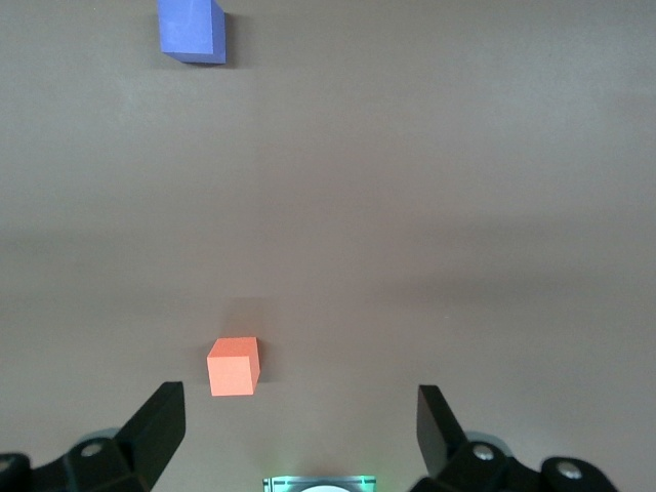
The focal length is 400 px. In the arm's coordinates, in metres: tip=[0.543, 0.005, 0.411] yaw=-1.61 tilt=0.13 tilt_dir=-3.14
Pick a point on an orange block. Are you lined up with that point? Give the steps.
Orange block: pixel (233, 361)
Spot straight below the gripper: (318, 219)
Error right in the picture ≈ -0.123 m
Error up in the picture ≈ -0.191 m
Picture right, in the arm's axes = (cos(yaw), sin(yaw)) = (cos(-1.61), sin(-1.61)) = (-0.039, -0.999)
Picture up, in the arm's axes = (-sin(yaw), cos(yaw)) = (0.999, -0.039)
Move = error right · picture right + error up · picture up = -0.123 · (-0.039, -0.999) + (-0.191) · (0.999, -0.039) = (-0.186, 0.130) m
Goal = tip + move = (0.543, 0.005) + (-0.186, 0.130) = (0.357, 0.135) m
Length of the move = √((-0.186)² + 0.130²) = 0.227 m
Lined up (within 0.02 m)? 0.227 ≥ 0.02, so no
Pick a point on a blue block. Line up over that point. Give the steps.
Blue block: pixel (192, 25)
Spot straight below the gripper: (318, 219)
Error right in the picture ≈ -0.136 m
Error up in the picture ≈ 0.236 m
Picture right, in the arm's axes = (cos(yaw), sin(yaw)) = (cos(-1.61), sin(-1.61)) = (-0.039, -0.999)
Picture up, in the arm's axes = (-sin(yaw), cos(yaw)) = (0.999, -0.039)
Move = error right · picture right + error up · picture up = -0.136 · (-0.039, -0.999) + 0.236 · (0.999, -0.039) = (0.241, 0.127) m
Goal = tip + move = (0.543, 0.005) + (0.241, 0.127) = (0.784, 0.132) m
Length of the move = √(0.241² + 0.127²) = 0.272 m
Lined up before the move (within 0.02 m)? 0.272 ≥ 0.02, so no
